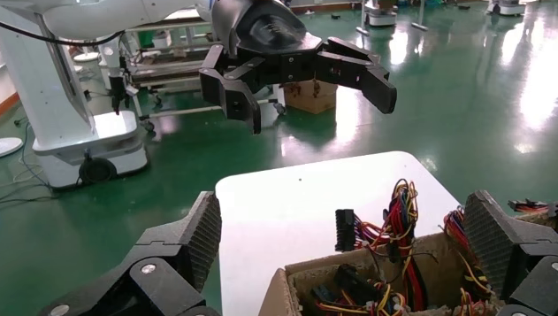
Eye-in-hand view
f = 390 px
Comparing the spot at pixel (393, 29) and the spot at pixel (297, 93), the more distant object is the spot at pixel (393, 29).
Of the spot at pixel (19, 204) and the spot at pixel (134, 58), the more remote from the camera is the spot at pixel (134, 58).
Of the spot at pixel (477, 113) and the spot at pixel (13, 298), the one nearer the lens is the spot at pixel (13, 298).
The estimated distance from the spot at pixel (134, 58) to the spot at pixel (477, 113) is 9.1 feet.
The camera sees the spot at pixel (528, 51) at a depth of 13.3 feet.
